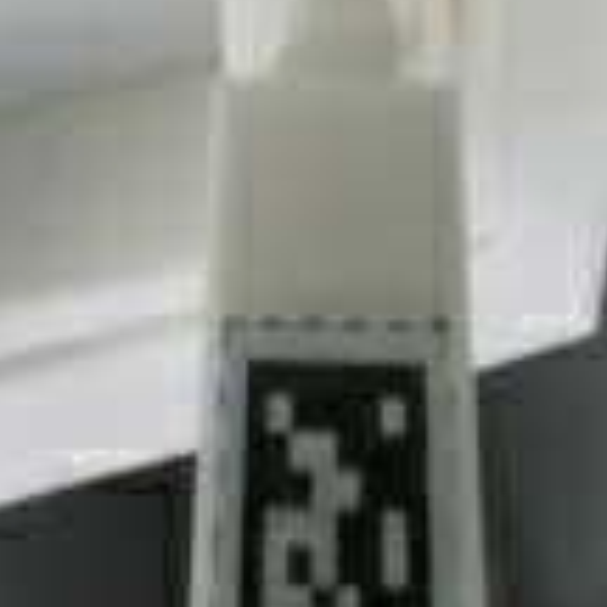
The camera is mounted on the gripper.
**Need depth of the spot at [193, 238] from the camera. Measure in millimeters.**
149 mm.

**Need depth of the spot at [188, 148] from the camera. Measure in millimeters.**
156 mm.

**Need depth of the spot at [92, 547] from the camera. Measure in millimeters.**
237 mm.

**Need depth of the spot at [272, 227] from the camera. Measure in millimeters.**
108 mm.

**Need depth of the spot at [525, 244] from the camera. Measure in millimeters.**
151 mm.

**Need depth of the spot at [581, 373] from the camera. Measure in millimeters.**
227 mm.

